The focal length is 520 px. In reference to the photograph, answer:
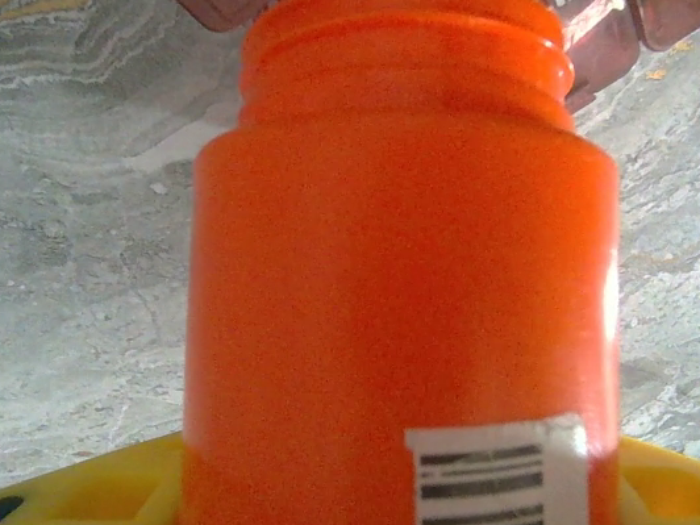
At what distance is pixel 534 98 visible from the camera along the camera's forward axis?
0.205ft

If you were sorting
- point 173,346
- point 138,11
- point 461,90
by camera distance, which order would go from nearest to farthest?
point 461,90, point 138,11, point 173,346

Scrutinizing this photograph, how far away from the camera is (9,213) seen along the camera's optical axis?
4.30 inches

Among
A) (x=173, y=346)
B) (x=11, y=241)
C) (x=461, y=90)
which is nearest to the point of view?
(x=461, y=90)

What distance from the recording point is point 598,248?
59 mm

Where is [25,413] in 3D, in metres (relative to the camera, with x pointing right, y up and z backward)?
(-0.085, -0.040, -0.140)

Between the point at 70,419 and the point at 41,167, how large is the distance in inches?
2.89

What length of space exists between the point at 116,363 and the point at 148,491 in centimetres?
7.2

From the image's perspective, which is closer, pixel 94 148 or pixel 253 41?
pixel 253 41

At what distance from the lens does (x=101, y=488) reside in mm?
70

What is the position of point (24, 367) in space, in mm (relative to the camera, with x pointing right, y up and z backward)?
(-80, -26, -132)

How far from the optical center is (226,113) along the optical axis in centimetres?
10.3

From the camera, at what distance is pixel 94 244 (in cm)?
11.5

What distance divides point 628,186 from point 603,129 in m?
0.019

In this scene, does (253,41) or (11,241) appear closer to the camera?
(253,41)

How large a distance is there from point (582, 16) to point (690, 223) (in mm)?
83

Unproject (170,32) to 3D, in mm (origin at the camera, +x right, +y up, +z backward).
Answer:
(-32, 42, -94)

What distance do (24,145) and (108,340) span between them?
0.050 m

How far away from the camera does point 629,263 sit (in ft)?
0.454

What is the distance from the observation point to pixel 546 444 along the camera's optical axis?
0.053 meters

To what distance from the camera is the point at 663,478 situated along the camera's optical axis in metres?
0.067

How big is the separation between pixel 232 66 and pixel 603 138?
8.4 cm
